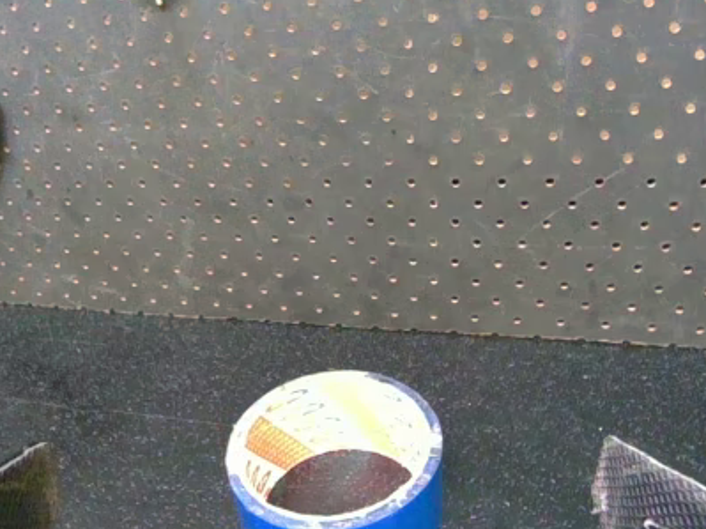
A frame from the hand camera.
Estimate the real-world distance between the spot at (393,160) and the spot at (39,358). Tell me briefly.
Just about 29.1 centimeters.
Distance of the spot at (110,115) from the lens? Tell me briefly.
38.4 centimeters or so.
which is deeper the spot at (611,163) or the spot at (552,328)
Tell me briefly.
The spot at (552,328).
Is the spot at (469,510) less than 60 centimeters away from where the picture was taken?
Yes.
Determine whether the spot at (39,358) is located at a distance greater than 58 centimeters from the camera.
No.
